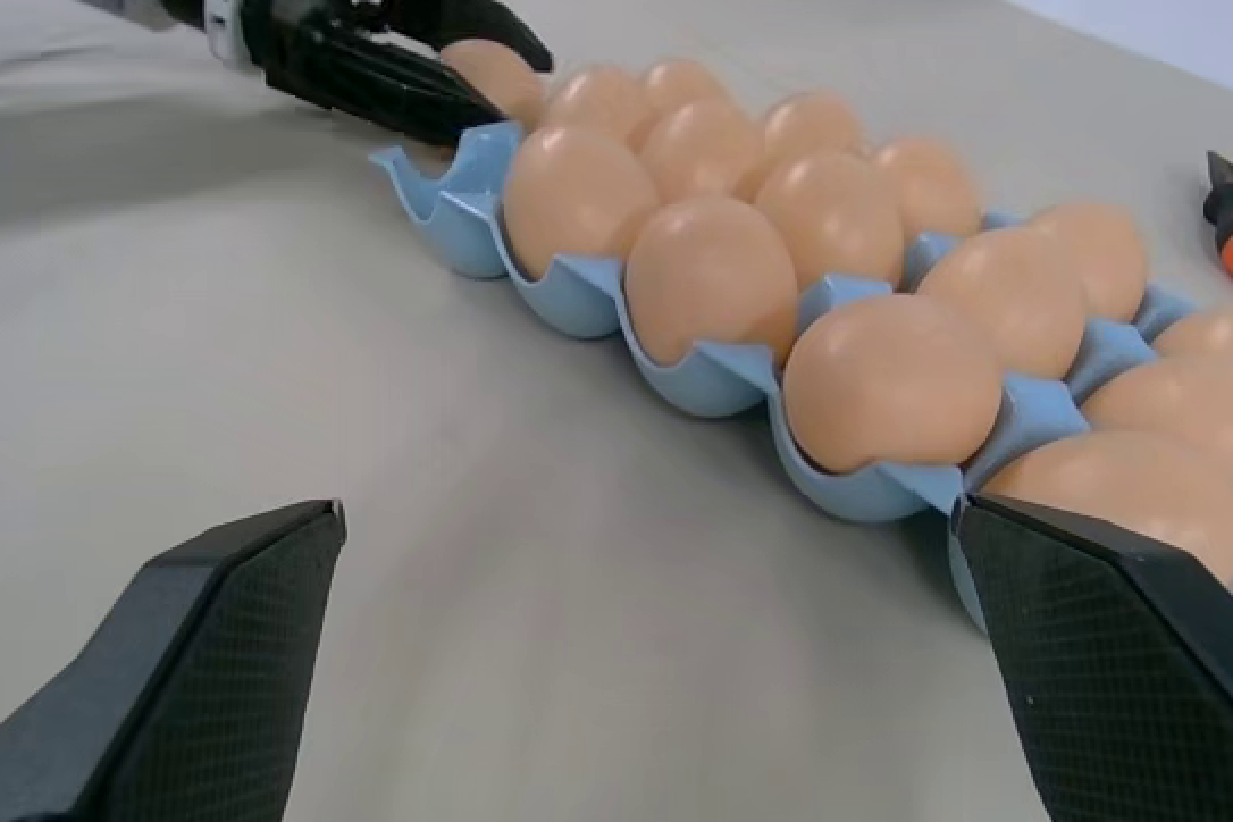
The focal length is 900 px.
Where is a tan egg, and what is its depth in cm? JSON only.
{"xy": [891, 380], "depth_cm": 18.1}
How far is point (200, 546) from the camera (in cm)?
8.0
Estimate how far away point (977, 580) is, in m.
0.101
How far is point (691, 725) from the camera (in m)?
0.159
